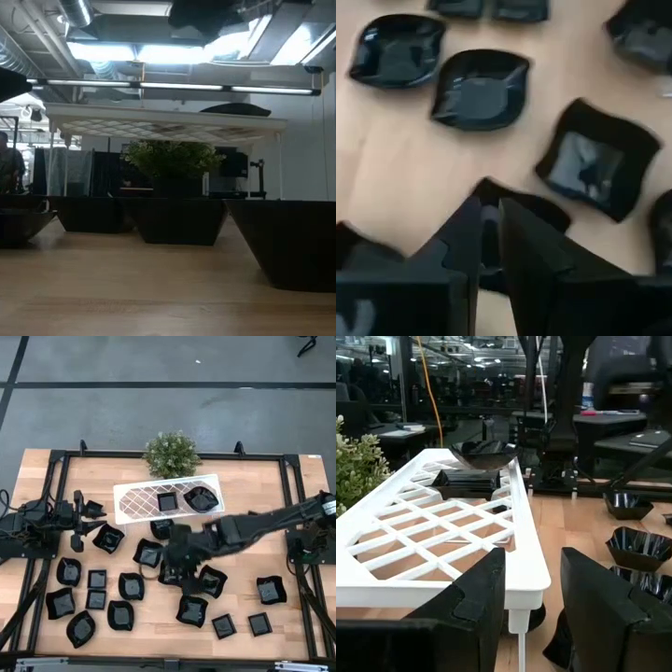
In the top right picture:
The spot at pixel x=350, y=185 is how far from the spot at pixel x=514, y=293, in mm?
249
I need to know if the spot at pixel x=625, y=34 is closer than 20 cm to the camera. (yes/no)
No.
